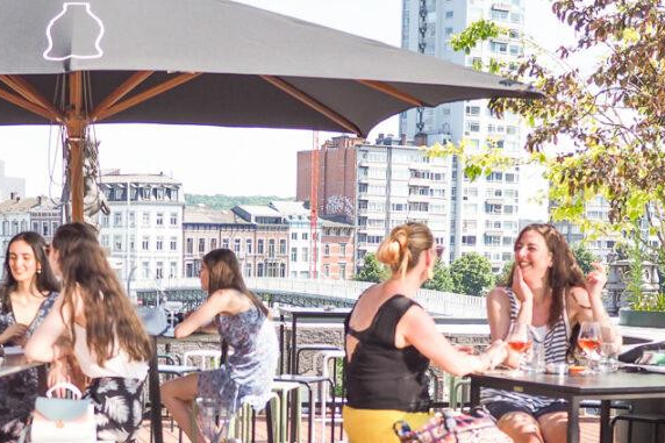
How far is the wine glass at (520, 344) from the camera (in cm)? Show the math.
Edge pixels: (519, 318), (515, 368)
Actual size ≈ 16.4 cm
Apparent size = √((519 - 515)² + (368 - 318)²) = 50 px
Focal length ≈ 1240 px
Depth = focal length × actual size / apparent size = 1240 × 16.4 / 50 = 406.7 cm
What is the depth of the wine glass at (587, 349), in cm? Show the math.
Edge pixels: (588, 321), (590, 370)
Actual size ≈ 15.9 cm
Apparent size = √((590 - 588)² + (370 - 321)²) = 49 px
Depth = focal length × actual size / apparent size = 1240 × 15.9 / 49 = 402.4 cm
